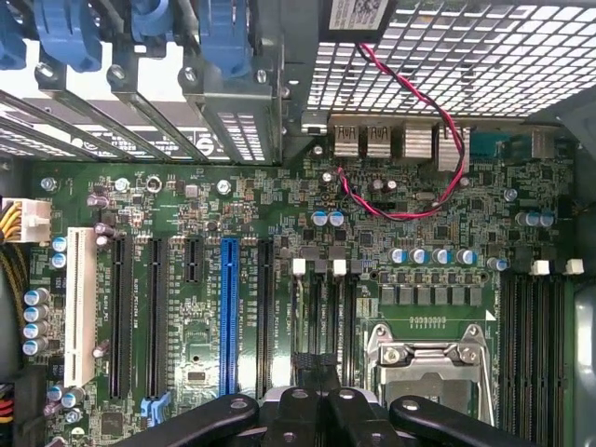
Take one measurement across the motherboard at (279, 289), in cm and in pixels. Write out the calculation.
Real size: about 30.4 cm
Opposite edges: (51, 296), (568, 282)
Apparent size = sqrt((568 - 51)^2 + (296 - 282)^2) = 517 px
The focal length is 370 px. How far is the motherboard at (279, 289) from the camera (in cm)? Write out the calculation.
Depth = focal length * real size / apparent size = 370 * 30.4 / 517 = 21.8 cm
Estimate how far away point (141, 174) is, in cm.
21.2
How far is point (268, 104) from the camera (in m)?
0.11
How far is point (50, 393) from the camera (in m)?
0.20
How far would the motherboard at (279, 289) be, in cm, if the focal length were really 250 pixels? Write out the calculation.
Depth = focal length * real size / apparent size = 250 * 30.4 / 517 = 14.7 cm
